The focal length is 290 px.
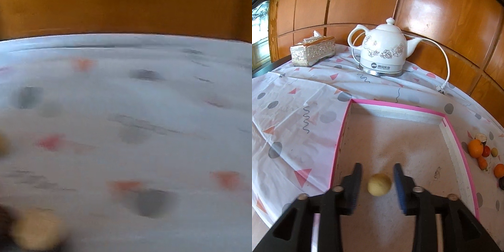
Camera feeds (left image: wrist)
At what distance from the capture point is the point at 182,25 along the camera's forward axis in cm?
42.1

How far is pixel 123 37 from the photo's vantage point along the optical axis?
16.71 inches

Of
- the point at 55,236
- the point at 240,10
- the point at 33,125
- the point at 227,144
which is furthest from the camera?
the point at 240,10

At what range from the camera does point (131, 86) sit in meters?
0.325

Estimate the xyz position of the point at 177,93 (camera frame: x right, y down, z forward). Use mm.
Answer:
(54, -35, 308)

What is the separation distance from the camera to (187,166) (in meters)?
0.245

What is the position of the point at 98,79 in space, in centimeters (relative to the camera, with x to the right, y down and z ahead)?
(-3.1, -5.4, 33.2)

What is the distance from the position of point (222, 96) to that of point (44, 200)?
0.690 feet

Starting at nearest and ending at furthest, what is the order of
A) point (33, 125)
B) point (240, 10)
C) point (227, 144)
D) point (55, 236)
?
point (55, 236) → point (227, 144) → point (33, 125) → point (240, 10)

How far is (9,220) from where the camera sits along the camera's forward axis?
7.22 inches

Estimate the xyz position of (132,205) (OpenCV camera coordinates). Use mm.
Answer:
(5, 59, 213)

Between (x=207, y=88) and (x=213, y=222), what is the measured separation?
16.7cm

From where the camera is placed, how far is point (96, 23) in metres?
0.431

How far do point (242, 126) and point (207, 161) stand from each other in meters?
0.049

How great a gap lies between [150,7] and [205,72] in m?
0.156

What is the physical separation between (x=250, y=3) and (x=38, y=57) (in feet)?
1.035

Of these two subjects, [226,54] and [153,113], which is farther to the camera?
[226,54]

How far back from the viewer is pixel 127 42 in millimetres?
420

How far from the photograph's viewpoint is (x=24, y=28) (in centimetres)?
44.0

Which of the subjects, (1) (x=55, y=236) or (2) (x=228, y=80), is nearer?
(1) (x=55, y=236)

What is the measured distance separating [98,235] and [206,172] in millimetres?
106

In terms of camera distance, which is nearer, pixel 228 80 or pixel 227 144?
pixel 227 144

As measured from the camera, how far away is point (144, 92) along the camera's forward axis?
12.52 inches
